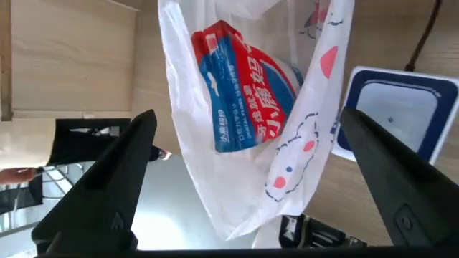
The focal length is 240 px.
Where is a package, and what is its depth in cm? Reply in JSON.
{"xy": [244, 85], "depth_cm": 26.8}
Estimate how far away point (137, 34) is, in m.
0.62
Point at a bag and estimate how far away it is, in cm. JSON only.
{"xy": [315, 150], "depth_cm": 24.4}
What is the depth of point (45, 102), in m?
0.52
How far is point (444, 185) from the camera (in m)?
0.07
